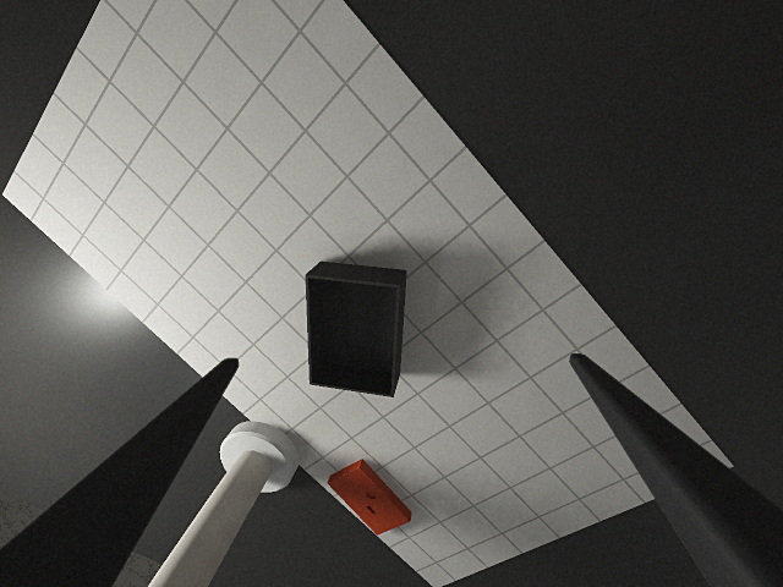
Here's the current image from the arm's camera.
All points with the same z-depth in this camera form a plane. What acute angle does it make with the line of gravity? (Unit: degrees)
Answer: approximately 66 deg
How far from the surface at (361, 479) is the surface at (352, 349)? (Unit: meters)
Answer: approximately 0.161 meters
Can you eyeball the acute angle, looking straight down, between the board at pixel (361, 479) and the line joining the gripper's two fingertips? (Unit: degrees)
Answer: approximately 52 deg
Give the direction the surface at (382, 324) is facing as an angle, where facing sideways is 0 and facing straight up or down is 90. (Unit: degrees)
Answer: approximately 90 deg
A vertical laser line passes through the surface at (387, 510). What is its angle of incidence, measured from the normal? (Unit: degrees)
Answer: approximately 0 deg
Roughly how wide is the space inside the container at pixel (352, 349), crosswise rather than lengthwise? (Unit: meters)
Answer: approximately 0.076 meters
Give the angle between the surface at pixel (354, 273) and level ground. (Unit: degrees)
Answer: approximately 90 deg
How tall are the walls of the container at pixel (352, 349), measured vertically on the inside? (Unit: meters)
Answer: approximately 0.036 meters
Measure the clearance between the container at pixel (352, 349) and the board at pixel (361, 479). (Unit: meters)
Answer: approximately 0.119 meters
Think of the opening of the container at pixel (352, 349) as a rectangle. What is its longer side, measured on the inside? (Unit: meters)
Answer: approximately 0.106 meters
